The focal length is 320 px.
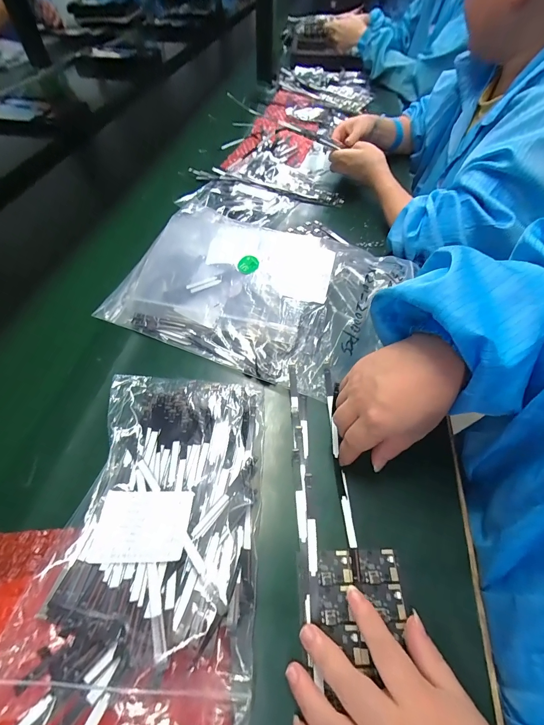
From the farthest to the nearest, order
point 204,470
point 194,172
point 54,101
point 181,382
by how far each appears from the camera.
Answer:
point 54,101, point 194,172, point 181,382, point 204,470

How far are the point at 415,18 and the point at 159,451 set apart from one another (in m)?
1.672

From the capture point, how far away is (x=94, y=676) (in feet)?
0.602

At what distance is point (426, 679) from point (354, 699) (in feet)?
0.154

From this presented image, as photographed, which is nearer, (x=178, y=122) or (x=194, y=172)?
(x=194, y=172)

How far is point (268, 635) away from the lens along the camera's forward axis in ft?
0.738

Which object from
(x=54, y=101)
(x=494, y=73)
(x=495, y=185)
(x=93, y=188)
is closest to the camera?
(x=495, y=185)

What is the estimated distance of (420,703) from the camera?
180mm

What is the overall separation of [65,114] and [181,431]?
141.1 cm

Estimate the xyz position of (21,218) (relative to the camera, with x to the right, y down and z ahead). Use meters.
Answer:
(-0.987, -0.567, 1.248)

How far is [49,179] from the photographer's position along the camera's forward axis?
1228 mm

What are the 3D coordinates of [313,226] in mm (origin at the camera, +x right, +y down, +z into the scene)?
(66, -217, 506)

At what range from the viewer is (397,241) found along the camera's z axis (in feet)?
1.441

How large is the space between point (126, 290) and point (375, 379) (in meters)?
0.318

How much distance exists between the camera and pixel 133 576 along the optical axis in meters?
0.221

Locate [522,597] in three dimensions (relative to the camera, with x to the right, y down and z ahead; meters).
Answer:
(0.159, 0.148, 0.200)

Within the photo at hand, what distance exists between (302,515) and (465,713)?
5.45 inches

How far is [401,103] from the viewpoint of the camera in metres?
0.937

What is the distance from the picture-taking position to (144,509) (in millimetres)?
253

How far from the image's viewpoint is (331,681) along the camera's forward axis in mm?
194

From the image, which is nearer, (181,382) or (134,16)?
(181,382)

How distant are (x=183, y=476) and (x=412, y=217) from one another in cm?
41.3
